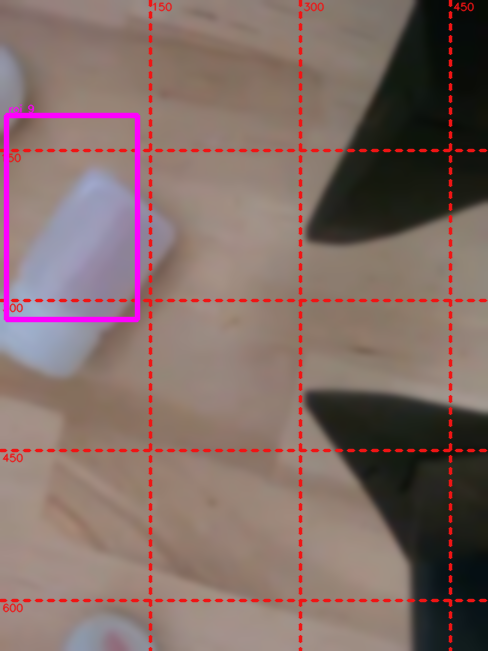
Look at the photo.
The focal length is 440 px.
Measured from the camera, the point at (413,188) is 81 mm away.
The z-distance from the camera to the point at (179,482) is 156 mm.
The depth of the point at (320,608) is 151 mm.
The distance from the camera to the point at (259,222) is 154 mm.
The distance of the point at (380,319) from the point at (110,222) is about 93 mm.
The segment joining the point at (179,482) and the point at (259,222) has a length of 97 mm.
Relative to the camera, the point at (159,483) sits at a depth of 157 mm.
